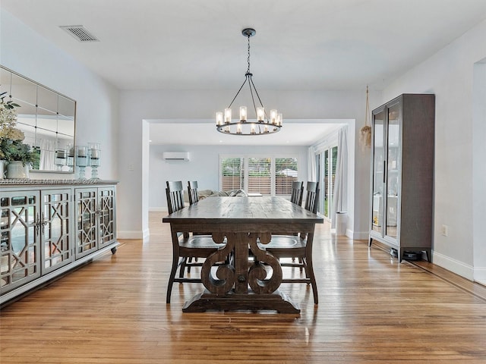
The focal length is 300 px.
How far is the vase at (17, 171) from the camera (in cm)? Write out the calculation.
Edge pixels: (6, 170), (29, 170)
Physical size ≈ 18.2 cm
Size in pixels = 29 - 6 = 23 px
Depth = focal length * physical size / size in pixels = 300 * 18.2 / 23 = 237.4 cm
